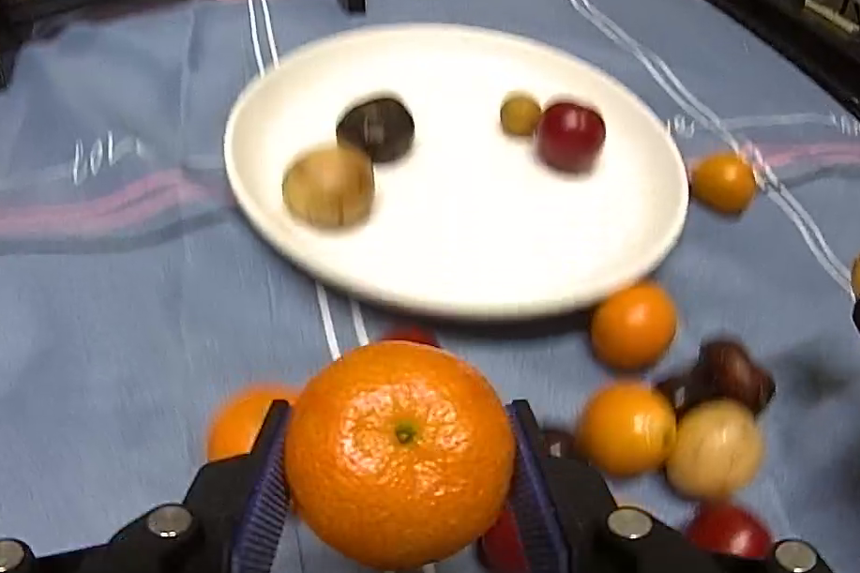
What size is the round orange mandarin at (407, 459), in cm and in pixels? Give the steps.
Actual size ≈ 4.1 cm
Opposite edges: (288, 429), (509, 485)
Apparent size = √((509 − 288)² + (485 − 429)²) = 228 px
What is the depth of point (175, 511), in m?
0.076
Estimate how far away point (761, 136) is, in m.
0.372
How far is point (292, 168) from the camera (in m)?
0.272
